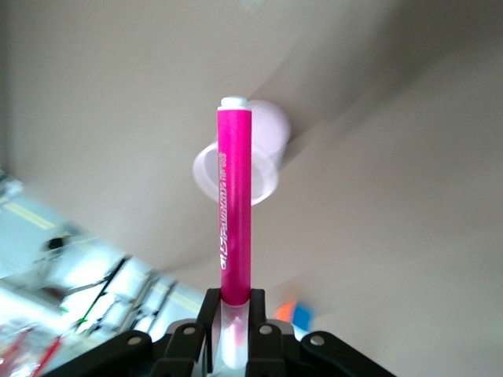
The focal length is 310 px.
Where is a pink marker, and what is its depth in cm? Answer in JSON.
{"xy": [234, 114], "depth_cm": 11.5}
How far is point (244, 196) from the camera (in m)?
0.127
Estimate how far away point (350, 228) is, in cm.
48.6
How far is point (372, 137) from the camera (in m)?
0.367
